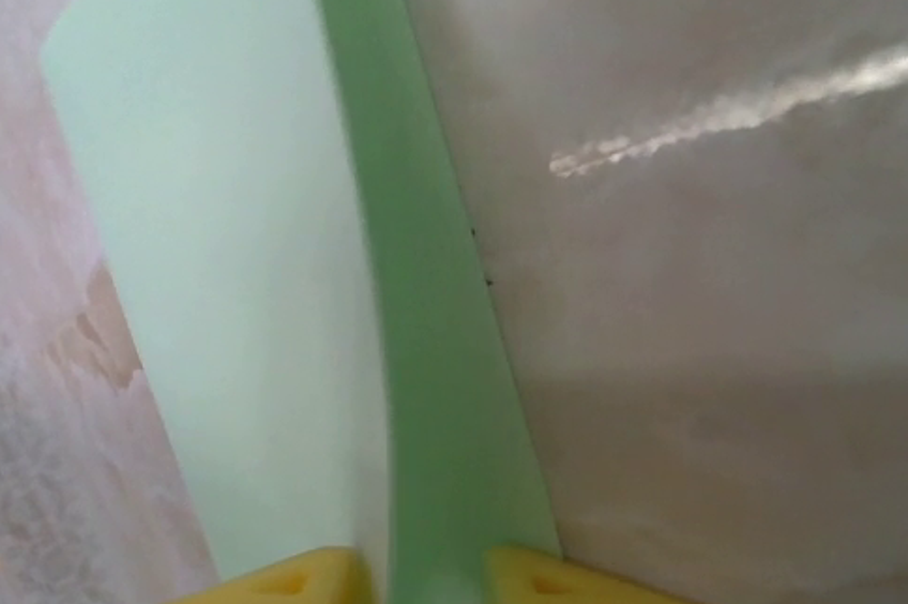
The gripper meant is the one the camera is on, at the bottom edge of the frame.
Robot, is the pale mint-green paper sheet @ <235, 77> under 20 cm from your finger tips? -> Yes.
